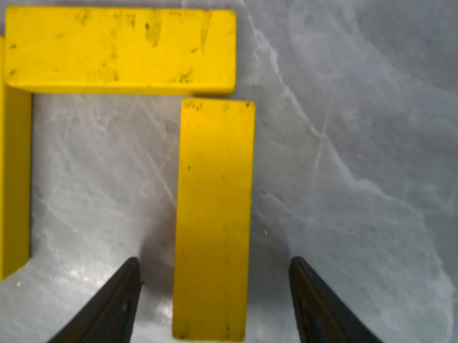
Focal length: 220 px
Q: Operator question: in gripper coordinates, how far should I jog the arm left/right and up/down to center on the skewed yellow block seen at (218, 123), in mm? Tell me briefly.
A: It's 1mm to the right and 57mm up.
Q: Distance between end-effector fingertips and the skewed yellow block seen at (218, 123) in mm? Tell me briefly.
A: It measures 60mm.
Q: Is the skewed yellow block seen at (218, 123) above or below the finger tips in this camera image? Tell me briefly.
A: The skewed yellow block seen at (218, 123) appears above the finger tips in the camera image.
